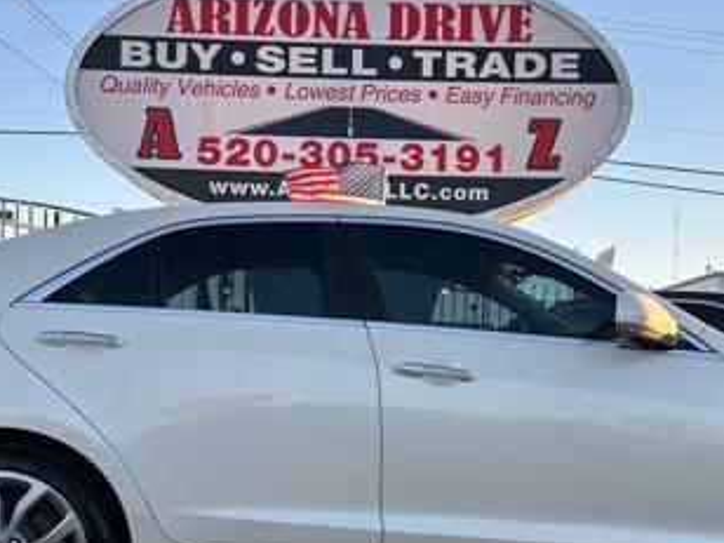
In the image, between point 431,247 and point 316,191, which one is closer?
point 431,247

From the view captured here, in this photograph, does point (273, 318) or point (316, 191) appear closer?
point (273, 318)

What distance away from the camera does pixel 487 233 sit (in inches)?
159

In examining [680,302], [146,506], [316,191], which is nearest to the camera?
[146,506]

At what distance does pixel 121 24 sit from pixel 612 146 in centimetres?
394

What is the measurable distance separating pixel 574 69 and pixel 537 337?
5.28 meters

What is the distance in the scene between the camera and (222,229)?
4.00 metres

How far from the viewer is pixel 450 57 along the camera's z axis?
28.9 feet

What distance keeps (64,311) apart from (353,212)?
3.54ft

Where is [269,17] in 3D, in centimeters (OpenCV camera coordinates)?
(-72, -199, 887)

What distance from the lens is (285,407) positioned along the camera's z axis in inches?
144

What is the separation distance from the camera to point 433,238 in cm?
402

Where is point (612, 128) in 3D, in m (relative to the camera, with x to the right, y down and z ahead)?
(1.95, -1.11, 8.62)

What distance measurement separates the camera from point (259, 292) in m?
3.89

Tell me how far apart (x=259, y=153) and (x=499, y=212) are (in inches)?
77.5

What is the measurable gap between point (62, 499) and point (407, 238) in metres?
1.50

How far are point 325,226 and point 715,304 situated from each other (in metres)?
3.01

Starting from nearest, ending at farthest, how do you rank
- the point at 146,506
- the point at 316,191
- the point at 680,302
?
the point at 146,506 → the point at 680,302 → the point at 316,191

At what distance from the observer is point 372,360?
372 cm

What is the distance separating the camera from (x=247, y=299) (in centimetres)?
388

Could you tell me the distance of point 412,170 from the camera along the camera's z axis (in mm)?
8883

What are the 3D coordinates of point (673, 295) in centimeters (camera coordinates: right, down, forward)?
(190, 14, 668)
